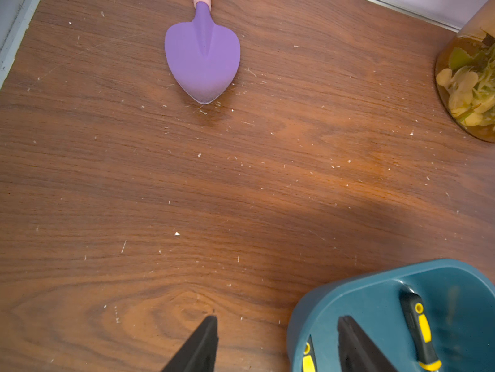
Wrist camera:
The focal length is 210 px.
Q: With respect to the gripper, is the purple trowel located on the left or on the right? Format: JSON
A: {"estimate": "left"}
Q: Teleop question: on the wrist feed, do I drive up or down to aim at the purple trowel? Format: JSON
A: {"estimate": "up"}
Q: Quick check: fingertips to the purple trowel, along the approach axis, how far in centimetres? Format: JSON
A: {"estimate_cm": 19.6}
